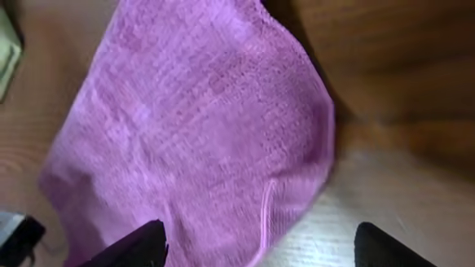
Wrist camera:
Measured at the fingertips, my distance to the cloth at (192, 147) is 4.4 inches.
